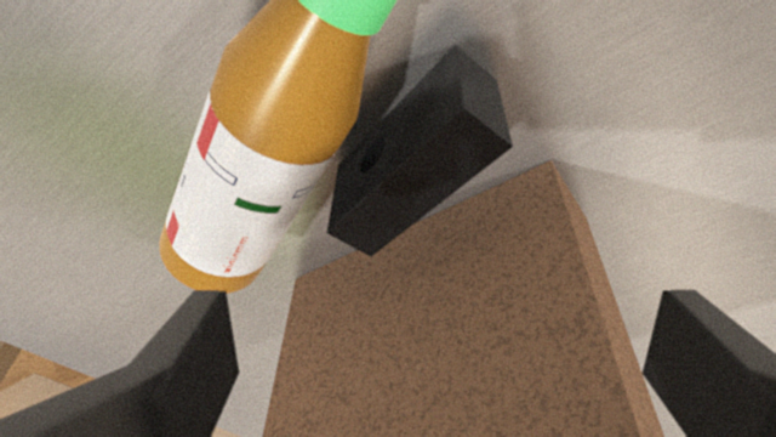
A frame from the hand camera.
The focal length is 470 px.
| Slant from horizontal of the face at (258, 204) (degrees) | 13 |
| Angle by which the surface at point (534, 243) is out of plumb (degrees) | 0 |
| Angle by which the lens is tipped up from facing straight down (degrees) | 46 |
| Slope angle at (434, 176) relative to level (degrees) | 0 |
